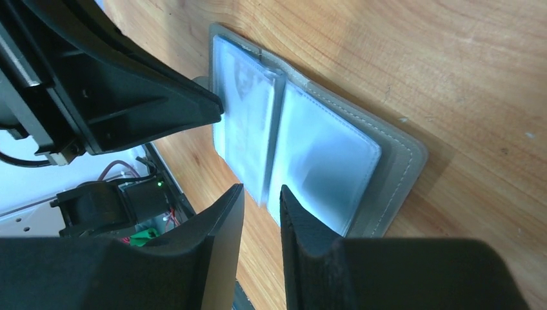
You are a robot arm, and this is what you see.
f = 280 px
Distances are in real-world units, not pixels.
Question: distance point (62, 158) and point (311, 47)
Answer: ~6.0in

Question: Where along the depth axis is point (311, 47), counting from the camera?
Answer: ~5.0in

Question: Checking: how far is point (307, 130) from my camera right now?
Answer: ~5.3in

